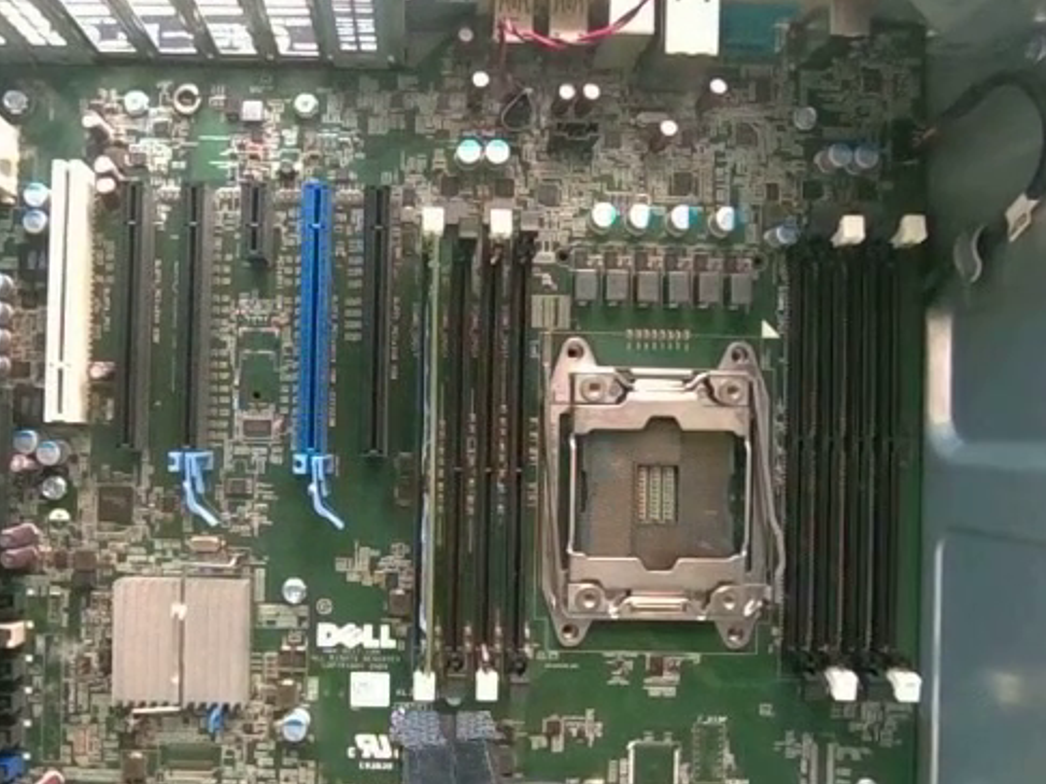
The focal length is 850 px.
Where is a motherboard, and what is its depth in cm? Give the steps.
Location: (463, 393)
Edge pixels: (19, 437), (916, 451)
Span in pixels = √((916 − 19)² + (451 − 437)²) = 897 px
Physical span ≈ 30.3 cm
Depth = focal length × physical span ÷ span in pixels = 850 × 30.3 ÷ 897 = 28.7 cm
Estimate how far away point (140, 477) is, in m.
0.288
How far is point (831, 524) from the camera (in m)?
0.284
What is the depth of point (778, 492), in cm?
28.6
